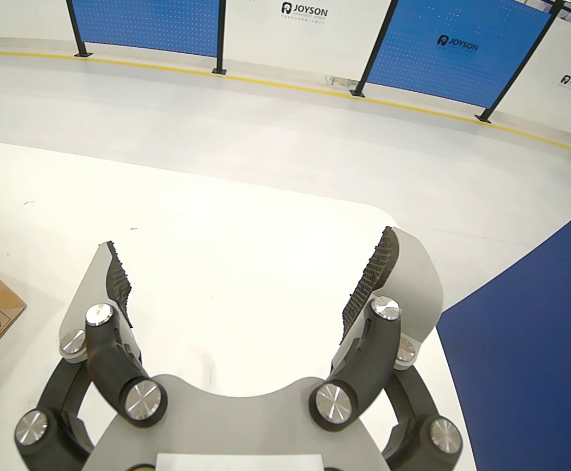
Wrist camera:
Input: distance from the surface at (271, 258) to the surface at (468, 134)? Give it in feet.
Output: 9ft.
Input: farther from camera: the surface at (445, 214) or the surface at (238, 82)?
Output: The surface at (238, 82).
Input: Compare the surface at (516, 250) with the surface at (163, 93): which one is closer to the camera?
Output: The surface at (516, 250).
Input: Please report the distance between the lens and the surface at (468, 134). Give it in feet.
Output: 8ft.
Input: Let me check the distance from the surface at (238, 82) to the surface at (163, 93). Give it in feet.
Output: 2ft.
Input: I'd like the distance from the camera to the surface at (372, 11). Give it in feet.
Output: 7ft.
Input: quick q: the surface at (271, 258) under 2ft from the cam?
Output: Yes.
